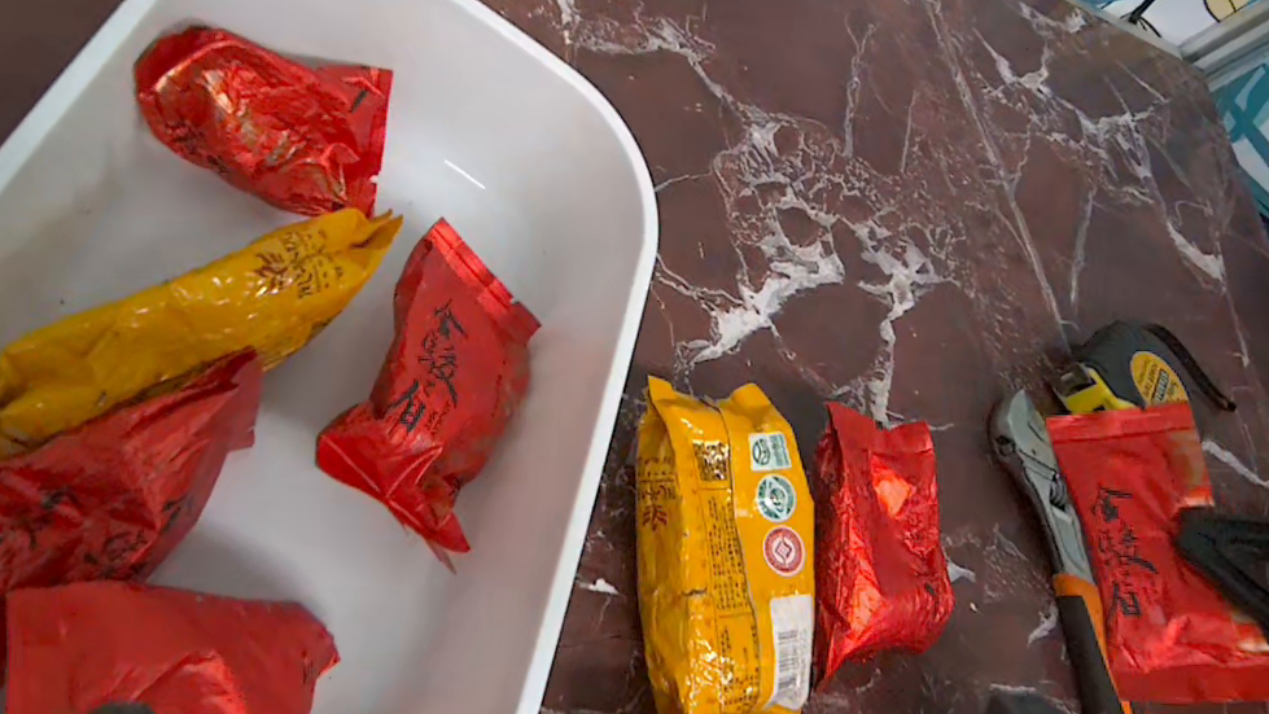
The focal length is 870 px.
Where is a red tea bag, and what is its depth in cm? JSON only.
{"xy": [408, 447], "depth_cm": 23.9}
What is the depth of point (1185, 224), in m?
0.63
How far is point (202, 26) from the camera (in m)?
0.26
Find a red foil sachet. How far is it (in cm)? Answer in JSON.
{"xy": [279, 123], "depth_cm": 27.2}
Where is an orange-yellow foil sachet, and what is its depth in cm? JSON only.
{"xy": [253, 301], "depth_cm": 21.4}
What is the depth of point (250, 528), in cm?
25.1
